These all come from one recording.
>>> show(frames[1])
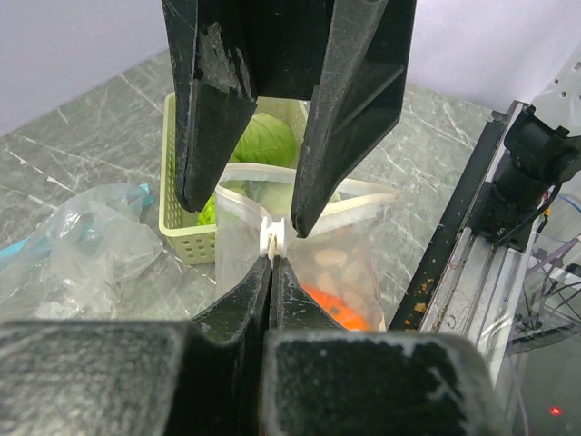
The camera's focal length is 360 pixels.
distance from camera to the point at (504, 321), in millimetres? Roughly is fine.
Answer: 416 mm
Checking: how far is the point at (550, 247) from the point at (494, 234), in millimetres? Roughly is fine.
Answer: 117 mm
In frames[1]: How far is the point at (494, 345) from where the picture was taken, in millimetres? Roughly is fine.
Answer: 397 mm
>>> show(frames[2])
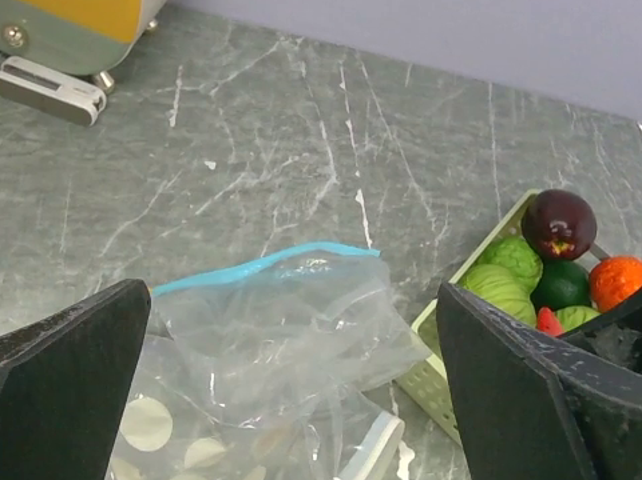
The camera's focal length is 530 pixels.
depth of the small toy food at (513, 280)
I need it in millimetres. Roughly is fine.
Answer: 505 mm
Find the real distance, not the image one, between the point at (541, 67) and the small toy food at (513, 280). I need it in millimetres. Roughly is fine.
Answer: 501 mm
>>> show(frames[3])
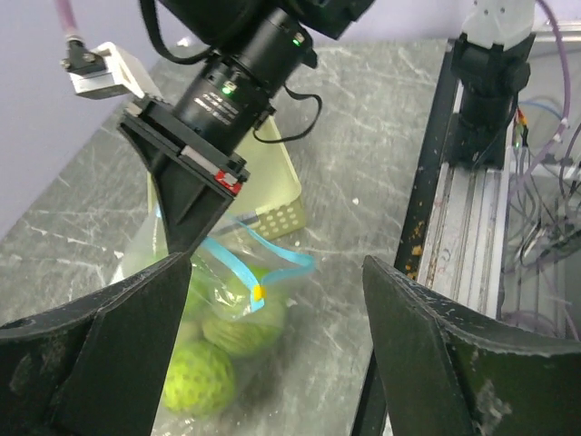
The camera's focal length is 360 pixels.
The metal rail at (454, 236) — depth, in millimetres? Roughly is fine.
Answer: 454 mm
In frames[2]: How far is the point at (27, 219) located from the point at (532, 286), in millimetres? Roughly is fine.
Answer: 506 mm
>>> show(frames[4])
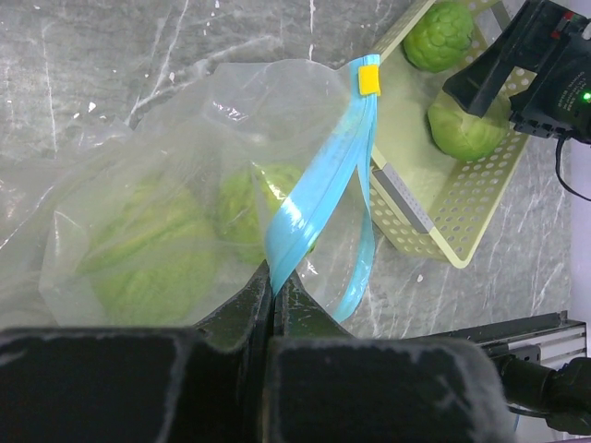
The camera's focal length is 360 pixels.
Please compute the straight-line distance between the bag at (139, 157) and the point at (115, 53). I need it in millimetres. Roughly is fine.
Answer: 80 mm
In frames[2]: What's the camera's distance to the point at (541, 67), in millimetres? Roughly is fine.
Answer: 848 mm
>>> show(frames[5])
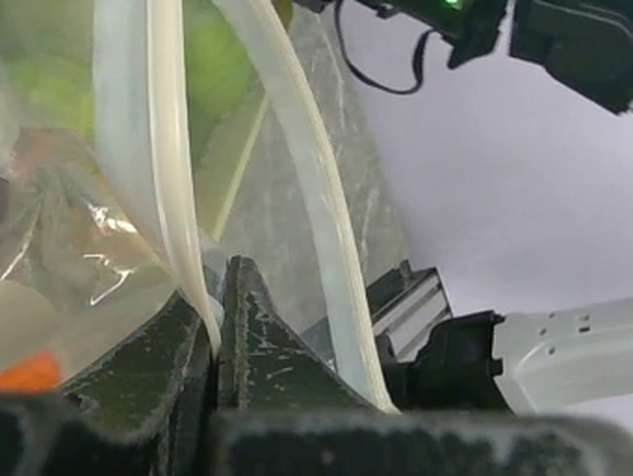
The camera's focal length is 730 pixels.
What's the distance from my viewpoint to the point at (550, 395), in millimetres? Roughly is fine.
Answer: 526 mm
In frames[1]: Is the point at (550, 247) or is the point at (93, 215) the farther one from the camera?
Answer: the point at (550, 247)
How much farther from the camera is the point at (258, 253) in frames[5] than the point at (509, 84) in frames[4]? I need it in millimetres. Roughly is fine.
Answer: 120 mm
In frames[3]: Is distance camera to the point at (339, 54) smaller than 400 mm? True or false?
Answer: false
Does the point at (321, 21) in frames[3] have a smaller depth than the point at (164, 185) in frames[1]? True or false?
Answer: true
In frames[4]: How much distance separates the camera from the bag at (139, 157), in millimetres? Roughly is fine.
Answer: 280 mm
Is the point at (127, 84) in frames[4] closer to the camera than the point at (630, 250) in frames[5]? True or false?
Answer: true
